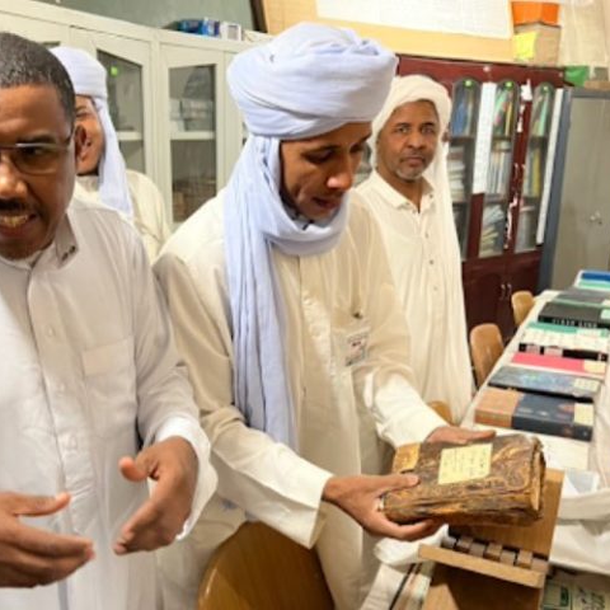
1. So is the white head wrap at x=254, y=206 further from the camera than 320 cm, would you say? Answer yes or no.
no
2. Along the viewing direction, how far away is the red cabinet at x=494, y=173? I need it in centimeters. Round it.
434 cm
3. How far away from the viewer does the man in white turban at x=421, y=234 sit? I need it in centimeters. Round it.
248 cm
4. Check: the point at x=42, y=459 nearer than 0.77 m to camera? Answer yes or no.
no
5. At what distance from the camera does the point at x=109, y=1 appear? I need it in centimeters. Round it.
291 cm
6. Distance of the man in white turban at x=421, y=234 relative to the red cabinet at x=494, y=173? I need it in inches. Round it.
81 in
